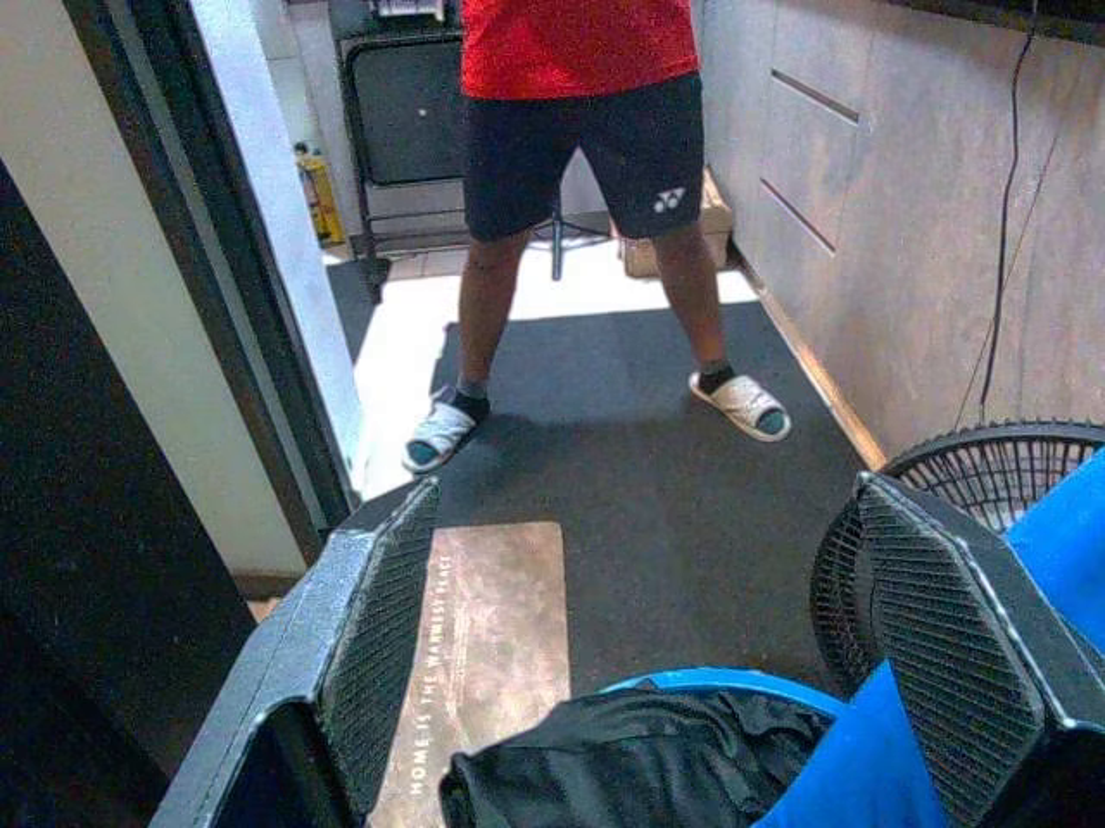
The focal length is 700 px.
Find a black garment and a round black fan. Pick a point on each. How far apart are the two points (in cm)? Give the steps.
Black garment: pixel (515, 197), depth ≈ 113.6 cm
Round black fan: pixel (991, 470), depth ≈ 56.9 cm
Gap in the image plane ≈ 58.1 cm
Depth gap = 113.6 - 56.9 = 56.7 cm
Total distance = sqrt(gap in the image plane^2 + depth gap^2) = sqrt(58.1^2 + 56.7^2) = 81.2 cm
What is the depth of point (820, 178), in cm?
132.8
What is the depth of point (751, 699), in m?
0.433
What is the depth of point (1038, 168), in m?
0.793
